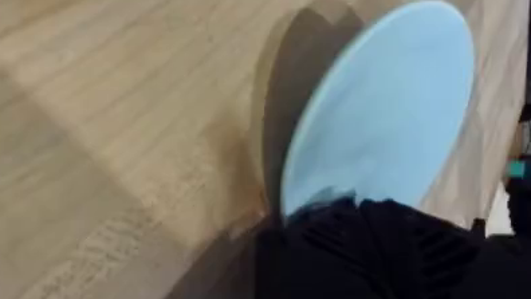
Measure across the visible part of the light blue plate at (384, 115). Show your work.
Real size ≈ 7.9 cm
Opposite edges: (345, 195), (442, 1)
Size in pixels = √((442 − 345)² + (195 − 1)²) = 217 px
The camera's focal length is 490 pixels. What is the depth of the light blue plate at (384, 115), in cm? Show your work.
Depth = focal length × real size / size in pixels = 490 × 7.9 / 217 = 17.8 cm
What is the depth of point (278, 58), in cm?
17.1
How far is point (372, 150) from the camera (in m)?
0.19
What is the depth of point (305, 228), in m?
0.17
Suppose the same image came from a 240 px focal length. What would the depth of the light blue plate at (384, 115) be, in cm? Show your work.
Depth = focal length × real size / size in pixels = 240 × 7.9 / 217 = 8.7 cm
